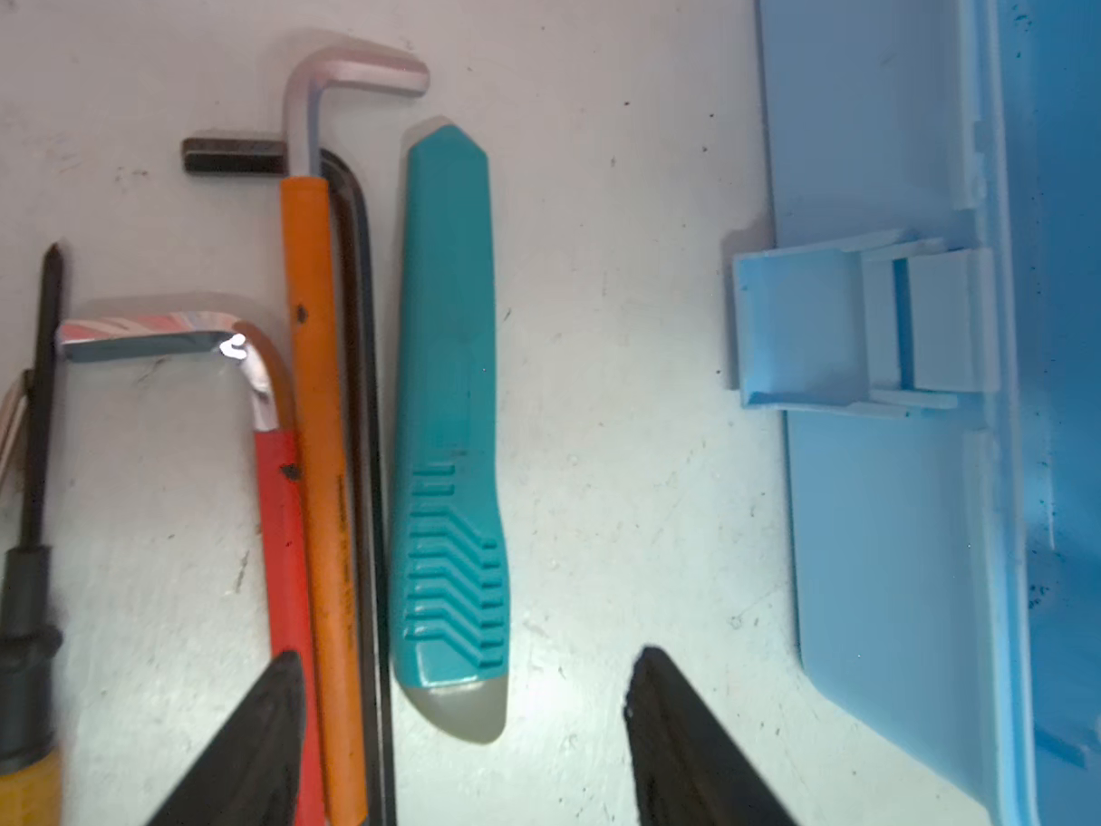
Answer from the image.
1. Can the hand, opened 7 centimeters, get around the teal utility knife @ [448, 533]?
yes
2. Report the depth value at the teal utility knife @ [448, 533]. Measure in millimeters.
164
